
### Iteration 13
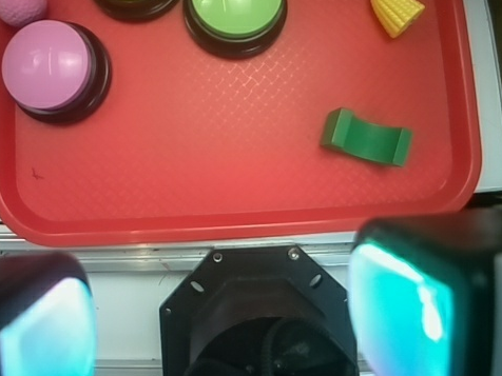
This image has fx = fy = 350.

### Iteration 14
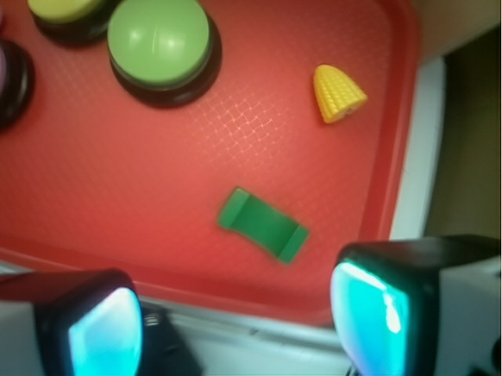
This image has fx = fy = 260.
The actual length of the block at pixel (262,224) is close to 6 cm.
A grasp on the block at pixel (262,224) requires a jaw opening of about 3 cm.
